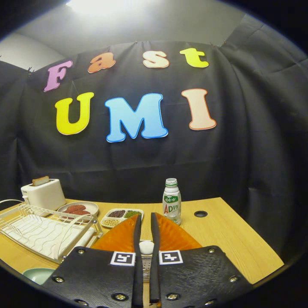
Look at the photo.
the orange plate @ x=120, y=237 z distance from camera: 8.7 cm
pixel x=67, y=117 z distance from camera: 74.7 cm
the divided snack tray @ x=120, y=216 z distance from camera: 48.4 cm
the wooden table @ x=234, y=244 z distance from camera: 26.2 cm
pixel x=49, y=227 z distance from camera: 33.7 cm
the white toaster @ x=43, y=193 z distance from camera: 45.0 cm
